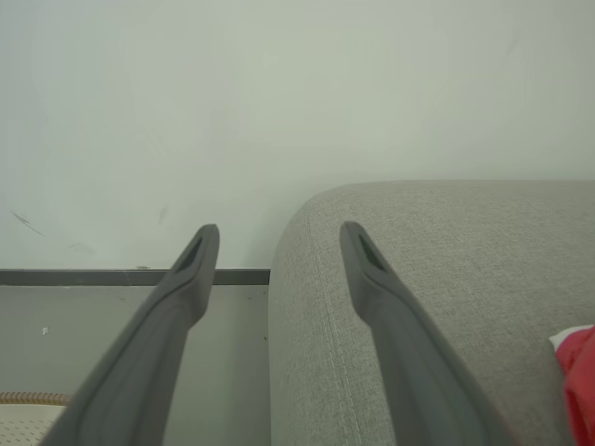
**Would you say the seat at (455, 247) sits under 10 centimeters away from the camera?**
No

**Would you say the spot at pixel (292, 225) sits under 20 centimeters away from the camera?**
No

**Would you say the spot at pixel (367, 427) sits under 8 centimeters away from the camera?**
No

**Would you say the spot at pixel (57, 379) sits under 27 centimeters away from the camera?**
No

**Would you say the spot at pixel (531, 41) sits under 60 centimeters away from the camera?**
Yes

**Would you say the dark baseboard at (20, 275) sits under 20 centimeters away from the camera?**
No

